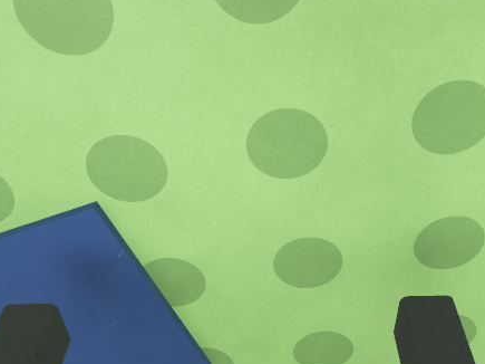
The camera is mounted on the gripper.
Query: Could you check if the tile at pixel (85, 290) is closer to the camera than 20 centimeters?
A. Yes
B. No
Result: A
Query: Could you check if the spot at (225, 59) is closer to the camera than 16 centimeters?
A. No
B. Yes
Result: B
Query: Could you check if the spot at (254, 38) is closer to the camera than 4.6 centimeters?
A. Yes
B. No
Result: B
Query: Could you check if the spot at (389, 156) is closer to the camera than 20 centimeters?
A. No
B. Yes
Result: B
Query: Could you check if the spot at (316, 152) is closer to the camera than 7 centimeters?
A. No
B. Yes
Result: A
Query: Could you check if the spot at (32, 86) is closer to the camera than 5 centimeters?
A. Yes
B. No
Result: B
